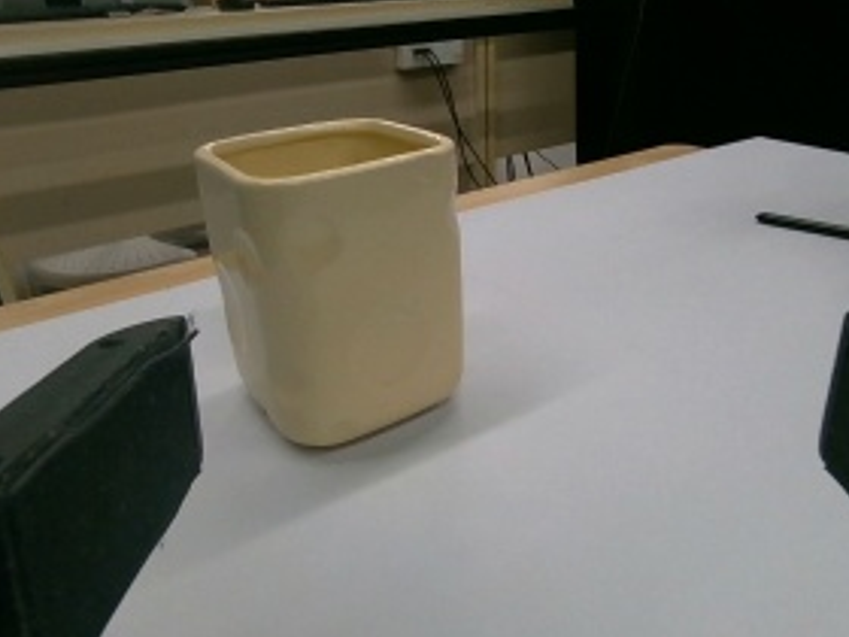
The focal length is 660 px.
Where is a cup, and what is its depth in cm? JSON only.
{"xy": [325, 195], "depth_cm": 21.1}
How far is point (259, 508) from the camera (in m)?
0.231
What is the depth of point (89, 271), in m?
1.398
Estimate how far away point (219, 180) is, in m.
0.228
